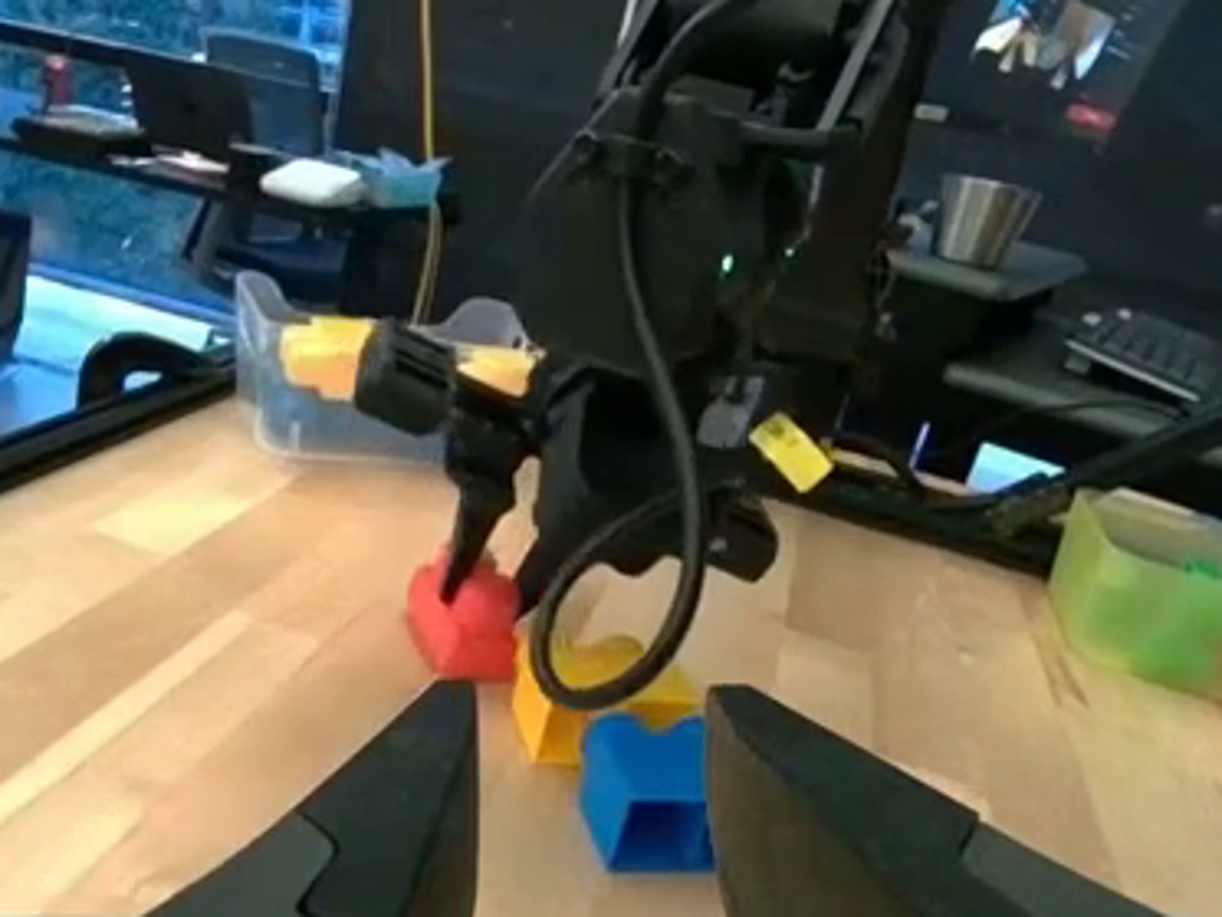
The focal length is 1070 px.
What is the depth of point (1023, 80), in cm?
119.6
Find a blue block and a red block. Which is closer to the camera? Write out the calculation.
Blue block: at (645, 767), depth ~ 36.7 cm
Red block: at (464, 632), depth ~ 44.6 cm
Comparison: 36.7 < 44.6
Closer to the camera: blue block
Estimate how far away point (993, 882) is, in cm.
6.5
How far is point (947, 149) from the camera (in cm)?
121.1
